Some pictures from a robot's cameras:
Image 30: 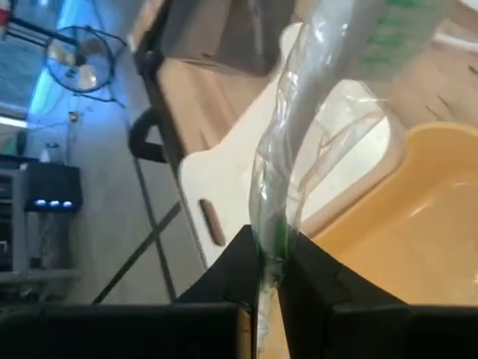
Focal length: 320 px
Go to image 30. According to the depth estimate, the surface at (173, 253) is 1.97 meters from the camera.
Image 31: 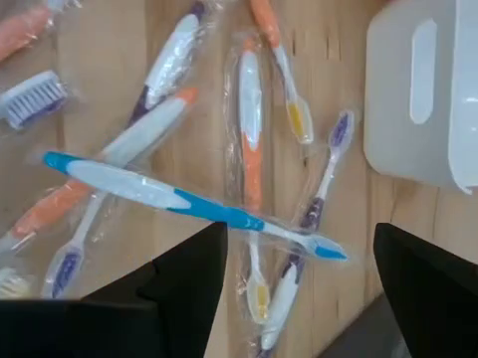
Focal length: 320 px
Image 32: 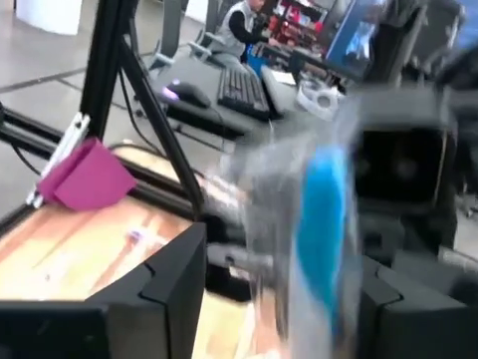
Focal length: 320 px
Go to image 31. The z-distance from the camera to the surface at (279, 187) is 0.22 meters.
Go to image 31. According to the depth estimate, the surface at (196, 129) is 0.20 meters from the camera.
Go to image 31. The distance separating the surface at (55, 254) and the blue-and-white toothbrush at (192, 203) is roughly 0.08 meters.
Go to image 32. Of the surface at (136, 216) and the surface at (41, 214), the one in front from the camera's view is the surface at (41, 214).
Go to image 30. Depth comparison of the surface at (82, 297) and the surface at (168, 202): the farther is the surface at (82, 297).
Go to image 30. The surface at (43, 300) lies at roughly 3.19 meters from the camera.
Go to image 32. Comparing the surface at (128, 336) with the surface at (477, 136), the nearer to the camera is the surface at (128, 336).
